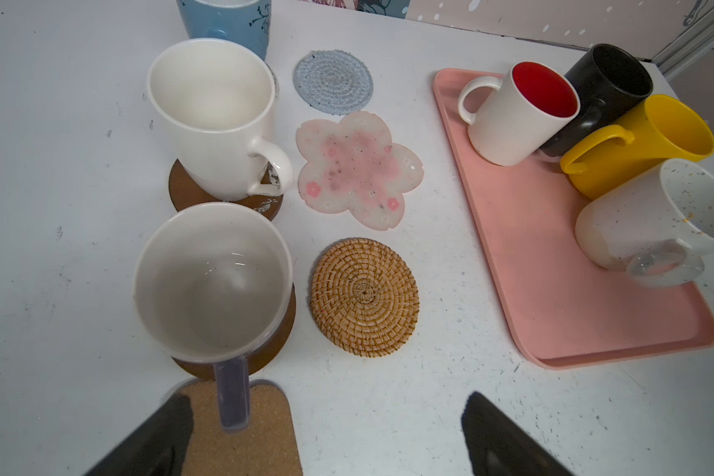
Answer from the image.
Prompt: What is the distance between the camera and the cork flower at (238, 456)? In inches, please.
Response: approximately 8.0 in

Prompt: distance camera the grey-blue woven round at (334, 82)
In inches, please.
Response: approximately 14.5 in

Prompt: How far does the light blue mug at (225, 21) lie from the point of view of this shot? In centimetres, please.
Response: approximately 23.4 cm

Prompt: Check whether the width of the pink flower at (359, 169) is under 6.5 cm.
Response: no

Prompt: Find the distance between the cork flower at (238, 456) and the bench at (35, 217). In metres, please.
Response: approximately 0.256 m

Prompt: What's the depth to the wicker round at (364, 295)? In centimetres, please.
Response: approximately 26.8 cm

